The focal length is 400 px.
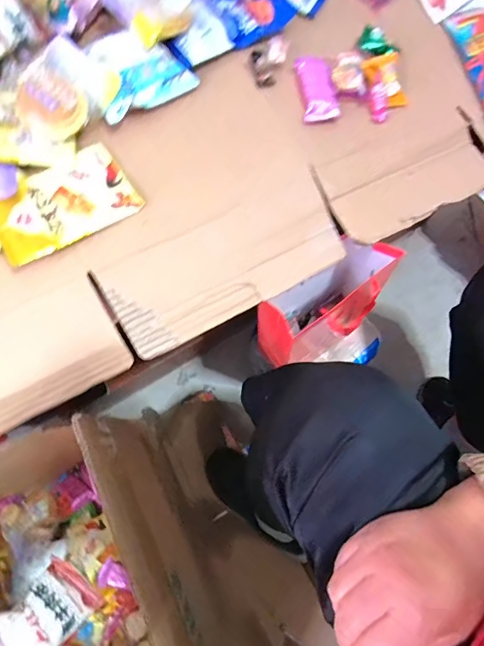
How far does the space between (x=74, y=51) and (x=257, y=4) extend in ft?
0.841

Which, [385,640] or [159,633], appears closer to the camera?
[385,640]

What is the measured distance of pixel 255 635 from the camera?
2.335 ft

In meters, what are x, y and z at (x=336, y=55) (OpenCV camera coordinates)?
(0.124, -0.353, 0.537)

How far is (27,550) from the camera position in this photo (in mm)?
709

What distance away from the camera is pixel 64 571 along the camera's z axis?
41.1 centimetres

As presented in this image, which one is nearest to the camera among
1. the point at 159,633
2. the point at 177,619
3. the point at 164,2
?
the point at 159,633

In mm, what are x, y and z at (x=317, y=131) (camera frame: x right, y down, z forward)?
(94, -236, 501)

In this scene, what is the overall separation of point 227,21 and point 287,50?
0.084 metres

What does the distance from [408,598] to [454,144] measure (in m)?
0.507

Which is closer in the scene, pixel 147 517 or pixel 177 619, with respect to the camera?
pixel 177 619

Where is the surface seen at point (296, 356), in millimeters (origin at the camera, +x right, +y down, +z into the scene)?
(103, 63, 759)

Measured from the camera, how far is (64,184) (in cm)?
45.6

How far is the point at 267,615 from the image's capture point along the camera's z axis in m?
0.751

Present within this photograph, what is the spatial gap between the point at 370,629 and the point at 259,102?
53.8 centimetres

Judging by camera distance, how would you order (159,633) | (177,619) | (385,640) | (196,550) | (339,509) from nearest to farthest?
1. (385,640)
2. (339,509)
3. (159,633)
4. (177,619)
5. (196,550)

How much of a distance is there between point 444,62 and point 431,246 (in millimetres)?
489

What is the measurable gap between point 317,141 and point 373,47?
0.506 feet

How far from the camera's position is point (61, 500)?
30.31 inches

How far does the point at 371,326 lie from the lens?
76.0 cm

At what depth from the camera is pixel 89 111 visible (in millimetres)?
468

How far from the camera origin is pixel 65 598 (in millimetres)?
382

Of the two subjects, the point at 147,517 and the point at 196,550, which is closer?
the point at 147,517
